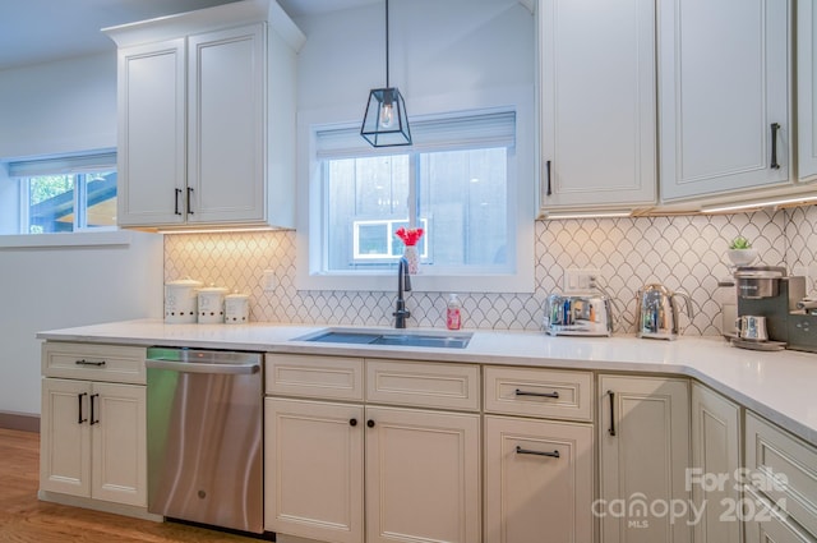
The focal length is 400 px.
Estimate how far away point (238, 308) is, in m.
2.430
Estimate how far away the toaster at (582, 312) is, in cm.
187.4
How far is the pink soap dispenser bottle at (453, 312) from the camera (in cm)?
216.4
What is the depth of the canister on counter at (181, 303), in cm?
246.5
